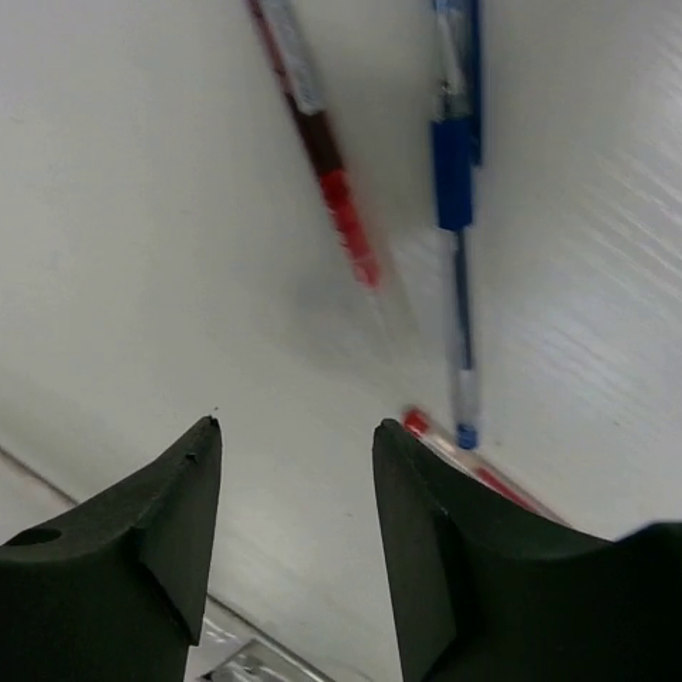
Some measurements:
In the left-right direction, the red pen at pixel (318, 142) is displaced from the claw by 0.3 inches to the right.
The side-to-side move that centers the gripper on the blue pen at pixel (458, 185) is 1.7 inches to the right.
Ignoring sideways offset, the blue pen at pixel (458, 185) is ahead of the fingertips along the gripper's axis by 2.0 inches.
From the lens, the red pen at pixel (318, 142) is about 6.2 inches away.
